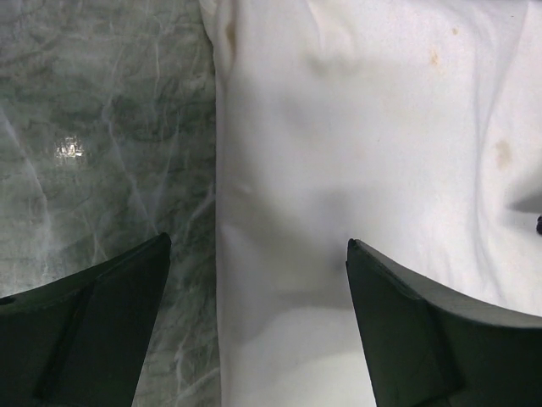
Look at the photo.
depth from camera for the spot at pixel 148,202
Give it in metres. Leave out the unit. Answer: 0.15
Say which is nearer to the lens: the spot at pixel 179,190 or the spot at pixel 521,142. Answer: spot at pixel 179,190
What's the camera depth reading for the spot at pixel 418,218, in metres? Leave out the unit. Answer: 0.17
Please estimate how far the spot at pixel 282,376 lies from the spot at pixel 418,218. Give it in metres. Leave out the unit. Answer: 0.11
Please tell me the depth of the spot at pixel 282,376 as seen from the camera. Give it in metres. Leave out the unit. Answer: 0.16
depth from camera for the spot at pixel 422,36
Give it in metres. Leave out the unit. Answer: 0.16
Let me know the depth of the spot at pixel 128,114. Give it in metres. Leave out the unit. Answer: 0.14
